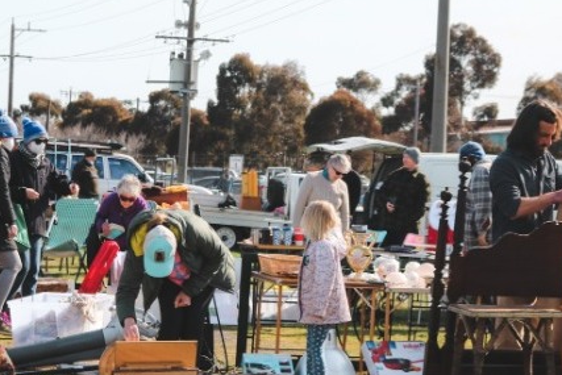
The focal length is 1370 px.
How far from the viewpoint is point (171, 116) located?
3024 inches

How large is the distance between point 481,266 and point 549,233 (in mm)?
434

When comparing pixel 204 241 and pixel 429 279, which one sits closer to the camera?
pixel 204 241

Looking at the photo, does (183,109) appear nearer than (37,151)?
No

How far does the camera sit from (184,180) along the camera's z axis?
153 feet

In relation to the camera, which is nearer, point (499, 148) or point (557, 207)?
point (557, 207)

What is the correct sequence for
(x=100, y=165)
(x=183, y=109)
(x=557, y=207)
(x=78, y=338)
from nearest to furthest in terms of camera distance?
(x=557, y=207), (x=78, y=338), (x=100, y=165), (x=183, y=109)

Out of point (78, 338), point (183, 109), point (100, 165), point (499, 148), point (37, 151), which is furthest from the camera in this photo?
point (499, 148)

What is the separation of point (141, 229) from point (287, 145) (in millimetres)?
60648

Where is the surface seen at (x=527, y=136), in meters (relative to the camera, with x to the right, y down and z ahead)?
(1.51, -0.32, 8.56)

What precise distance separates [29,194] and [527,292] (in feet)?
20.2

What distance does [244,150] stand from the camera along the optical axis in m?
69.3

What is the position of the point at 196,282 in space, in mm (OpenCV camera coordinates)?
(-559, 629, 9054)

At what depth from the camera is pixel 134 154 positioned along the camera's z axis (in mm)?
75233

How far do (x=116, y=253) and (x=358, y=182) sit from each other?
942 centimetres

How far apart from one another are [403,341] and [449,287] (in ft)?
14.6

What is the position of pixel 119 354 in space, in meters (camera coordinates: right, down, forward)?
(-1.00, 1.03, 8.38)

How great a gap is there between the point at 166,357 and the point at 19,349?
76.8 inches

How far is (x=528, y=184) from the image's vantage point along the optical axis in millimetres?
8551

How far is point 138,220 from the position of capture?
875 centimetres

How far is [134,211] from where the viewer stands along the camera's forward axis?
1281 cm

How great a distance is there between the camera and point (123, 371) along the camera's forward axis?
8.30 metres

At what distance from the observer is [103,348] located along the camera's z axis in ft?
33.1
